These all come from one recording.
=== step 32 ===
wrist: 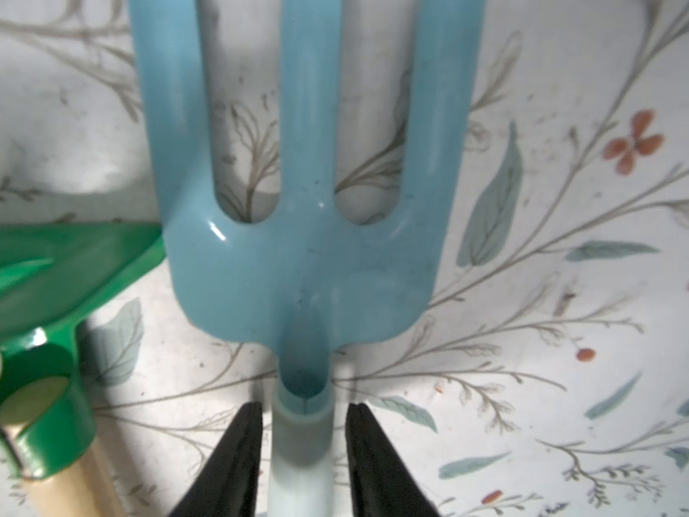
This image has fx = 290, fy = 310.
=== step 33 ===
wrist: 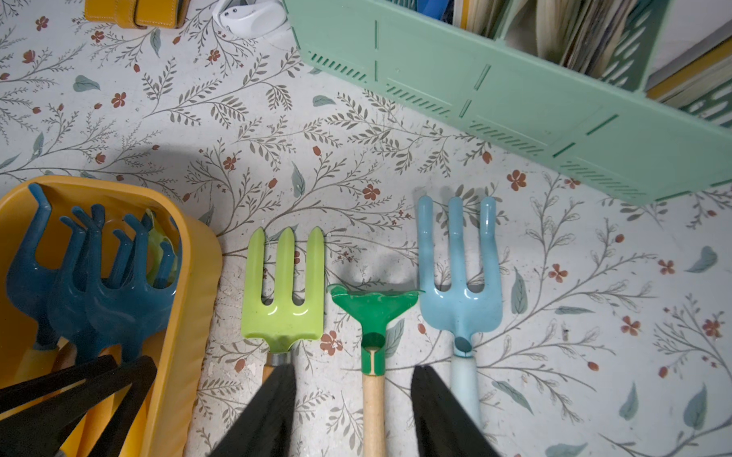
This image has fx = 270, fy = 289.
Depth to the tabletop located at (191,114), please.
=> 10.7 inches
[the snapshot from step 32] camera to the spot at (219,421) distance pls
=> 3.8 inches
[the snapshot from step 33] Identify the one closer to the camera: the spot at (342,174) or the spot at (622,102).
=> the spot at (622,102)
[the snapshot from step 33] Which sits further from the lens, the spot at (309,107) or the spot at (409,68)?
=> the spot at (309,107)
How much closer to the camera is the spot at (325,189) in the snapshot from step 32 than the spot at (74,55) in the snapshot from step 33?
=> 8.8 inches
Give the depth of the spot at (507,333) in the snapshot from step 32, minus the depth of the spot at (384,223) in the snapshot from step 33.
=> -5.6 inches
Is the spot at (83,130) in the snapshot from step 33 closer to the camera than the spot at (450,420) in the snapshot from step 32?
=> no
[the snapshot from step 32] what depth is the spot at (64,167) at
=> 2.2 inches
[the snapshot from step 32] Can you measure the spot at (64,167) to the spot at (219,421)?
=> 3.3 inches
